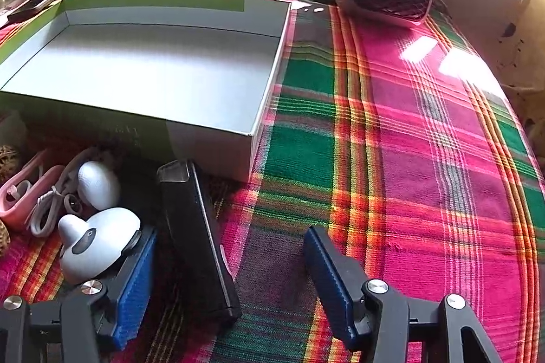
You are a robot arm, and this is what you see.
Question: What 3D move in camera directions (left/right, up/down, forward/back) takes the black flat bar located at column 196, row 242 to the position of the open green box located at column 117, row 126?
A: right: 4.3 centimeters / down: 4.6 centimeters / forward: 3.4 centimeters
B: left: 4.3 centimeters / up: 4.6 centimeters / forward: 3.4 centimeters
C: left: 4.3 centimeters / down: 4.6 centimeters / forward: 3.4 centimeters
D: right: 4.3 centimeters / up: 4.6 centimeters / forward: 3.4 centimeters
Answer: B: left: 4.3 centimeters / up: 4.6 centimeters / forward: 3.4 centimeters

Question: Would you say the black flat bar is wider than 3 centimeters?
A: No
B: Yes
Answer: A: No

